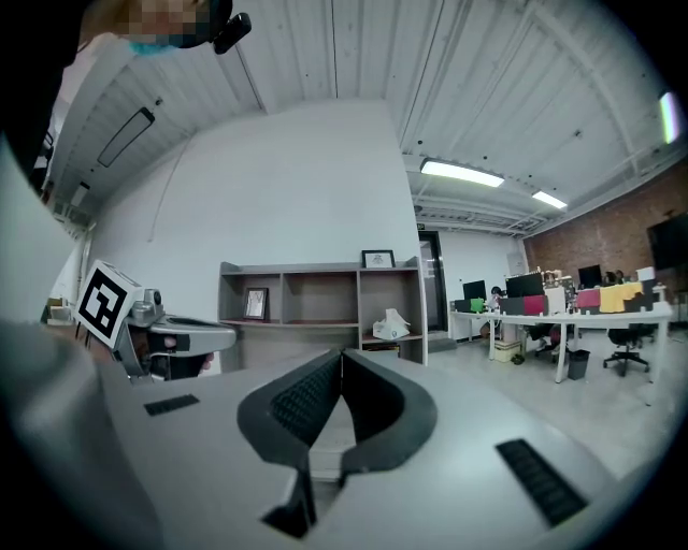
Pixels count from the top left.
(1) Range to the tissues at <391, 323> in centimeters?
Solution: The tissues at <391, 323> has a depth from the camera of 58.4 cm.
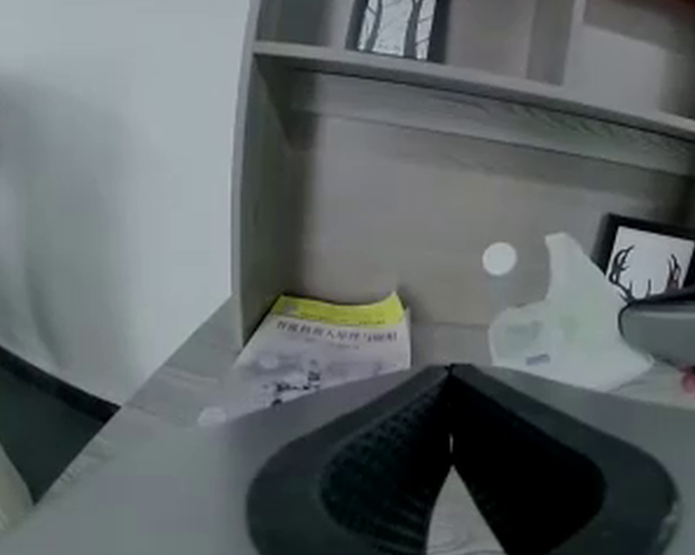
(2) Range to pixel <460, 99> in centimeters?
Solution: Pixel <460, 99> has a depth from the camera of 36.9 cm.
